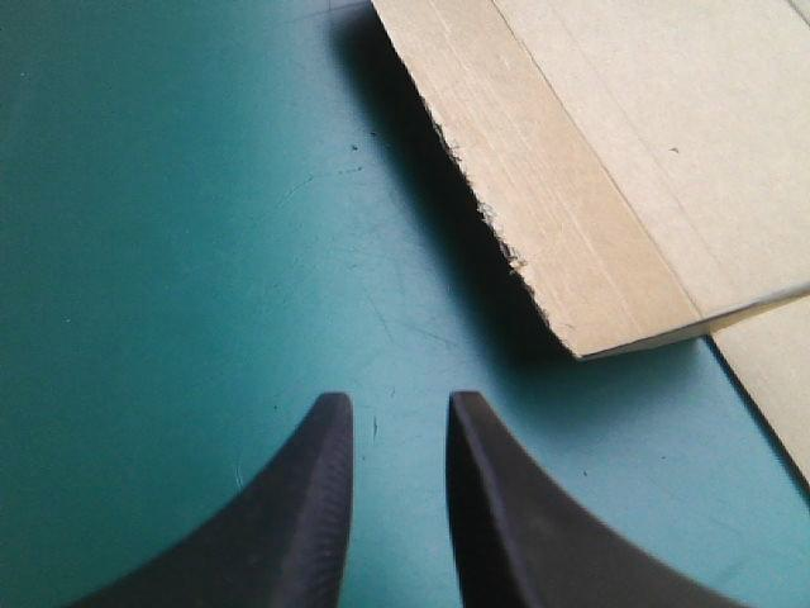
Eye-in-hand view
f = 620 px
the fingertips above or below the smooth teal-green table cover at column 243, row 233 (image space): Below.
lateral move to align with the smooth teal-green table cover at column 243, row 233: Left 7.2 centimeters.
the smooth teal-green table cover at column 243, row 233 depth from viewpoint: 28.6 centimeters.
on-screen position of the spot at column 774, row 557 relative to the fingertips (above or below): Below.
